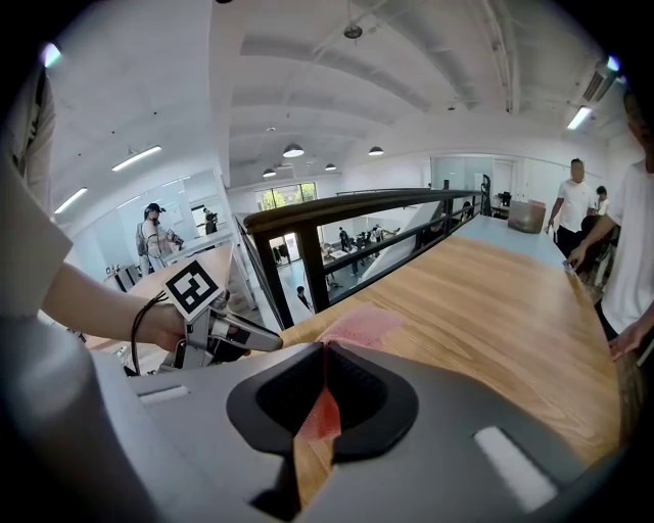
closest between the point at <405, 308> and the point at <381, 200>: point at <405, 308>
camera depth of the point at <322, 308> (mm): 616
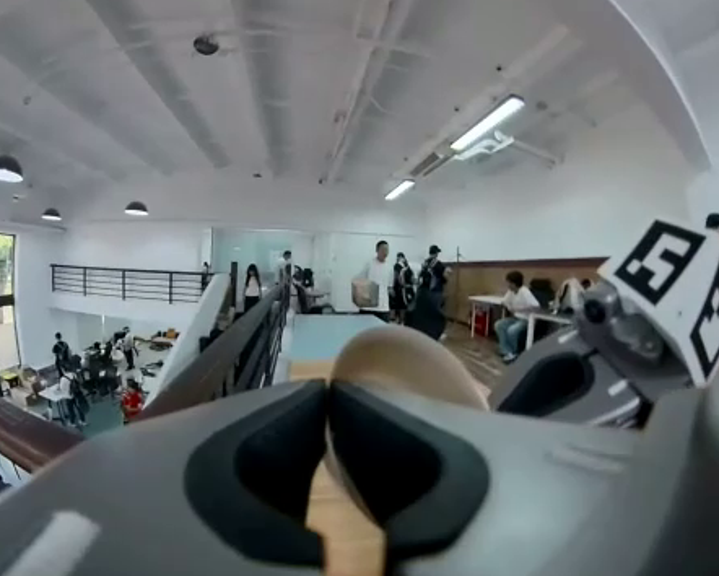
closest between the point at <261, 197> and the point at <513, 100>: point at <513, 100>
camera depth of the point at <122, 290> (mm): 4819
